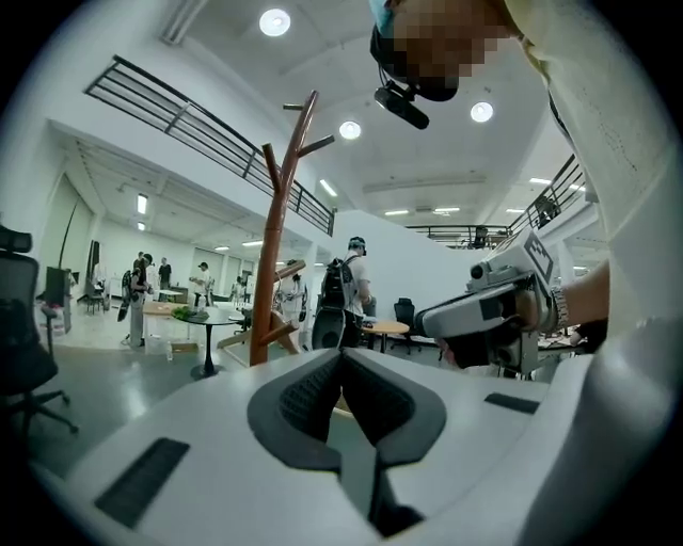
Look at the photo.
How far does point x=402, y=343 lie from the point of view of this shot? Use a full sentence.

Point x=402, y=343 lies at roughly 356 cm from the camera.

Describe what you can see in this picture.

A fisheye view over dark gripper jaws shows a large white room with a wooden coat stand, tables, office chairs and several people, some wearing backpacks, while someone leans in close at the upper right.

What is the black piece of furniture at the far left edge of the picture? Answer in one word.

Chair

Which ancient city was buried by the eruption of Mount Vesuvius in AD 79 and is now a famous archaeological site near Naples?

The city was Pompeii.

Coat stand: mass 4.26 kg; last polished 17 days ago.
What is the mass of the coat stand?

The coat stand has a mass of 4.26 kg.

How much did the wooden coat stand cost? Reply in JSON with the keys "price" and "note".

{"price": null, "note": "The price can't be told from the photo."}

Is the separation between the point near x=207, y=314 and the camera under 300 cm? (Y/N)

Y

